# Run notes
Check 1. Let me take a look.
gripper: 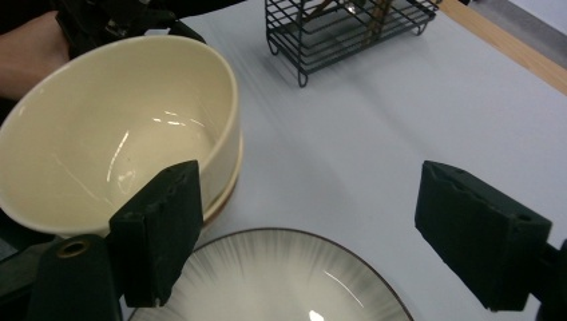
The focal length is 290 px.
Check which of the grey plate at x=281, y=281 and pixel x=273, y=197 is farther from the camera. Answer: Pixel x=273, y=197, by depth.
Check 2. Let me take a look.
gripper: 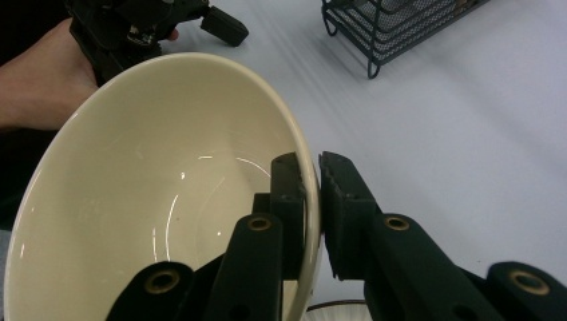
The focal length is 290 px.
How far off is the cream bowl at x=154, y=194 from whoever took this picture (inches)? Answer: Looks like 6.4 inches.
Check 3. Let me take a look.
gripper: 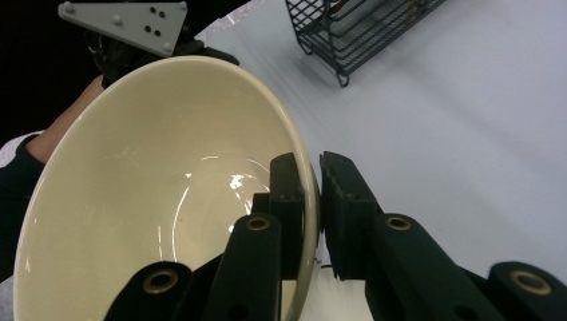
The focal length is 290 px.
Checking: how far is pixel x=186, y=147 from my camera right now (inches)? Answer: Roughly 6.1 inches from the viewpoint.
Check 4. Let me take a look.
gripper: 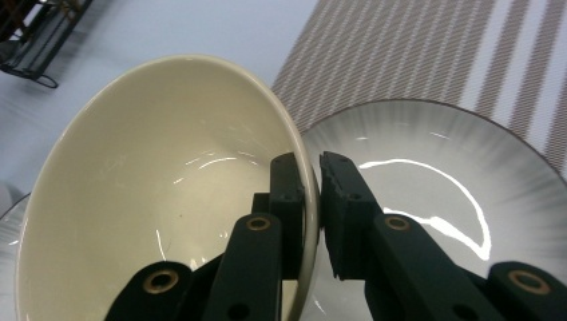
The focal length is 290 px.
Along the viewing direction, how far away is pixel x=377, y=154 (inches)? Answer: Roughly 8.2 inches.
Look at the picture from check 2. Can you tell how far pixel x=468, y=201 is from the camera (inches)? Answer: Roughly 8.0 inches.
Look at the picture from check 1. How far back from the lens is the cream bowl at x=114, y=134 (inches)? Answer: 7.9 inches.
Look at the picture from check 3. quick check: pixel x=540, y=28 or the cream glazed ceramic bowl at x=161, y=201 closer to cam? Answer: The cream glazed ceramic bowl at x=161, y=201 is closer to the camera.
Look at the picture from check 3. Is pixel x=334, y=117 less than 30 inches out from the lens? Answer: Yes
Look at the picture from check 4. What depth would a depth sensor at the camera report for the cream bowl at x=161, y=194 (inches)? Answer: 5.9 inches or so.
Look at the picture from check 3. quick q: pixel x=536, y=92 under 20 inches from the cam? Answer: Yes
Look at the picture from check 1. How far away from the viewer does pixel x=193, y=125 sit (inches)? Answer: Somewhere near 8.3 inches.
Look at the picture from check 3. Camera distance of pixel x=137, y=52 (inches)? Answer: It's 9.1 inches away.
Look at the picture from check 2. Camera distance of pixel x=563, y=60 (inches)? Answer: Estimated at 9.4 inches.
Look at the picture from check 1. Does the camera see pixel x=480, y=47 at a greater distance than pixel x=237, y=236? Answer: Yes
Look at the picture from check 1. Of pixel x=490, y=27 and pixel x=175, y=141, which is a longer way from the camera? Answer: That would be pixel x=490, y=27.
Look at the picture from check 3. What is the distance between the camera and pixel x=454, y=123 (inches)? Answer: 10.0 inches or so.
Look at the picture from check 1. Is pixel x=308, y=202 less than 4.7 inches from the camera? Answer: No
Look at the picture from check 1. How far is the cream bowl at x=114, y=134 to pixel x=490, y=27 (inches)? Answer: Best guess: 20.4 inches.
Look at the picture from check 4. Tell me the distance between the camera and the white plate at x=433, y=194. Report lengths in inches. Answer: Approximately 7.5 inches.
